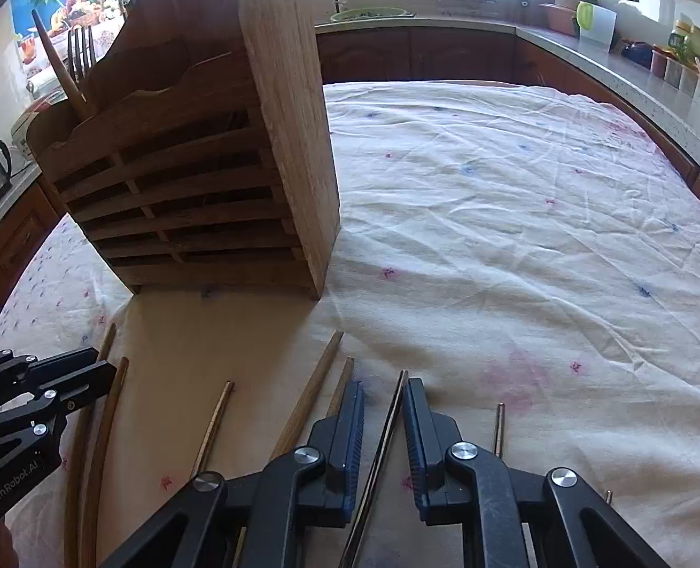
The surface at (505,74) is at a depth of 88.0 cm.
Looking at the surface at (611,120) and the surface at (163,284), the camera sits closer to the surface at (163,284).
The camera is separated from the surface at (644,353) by 10.8 cm.
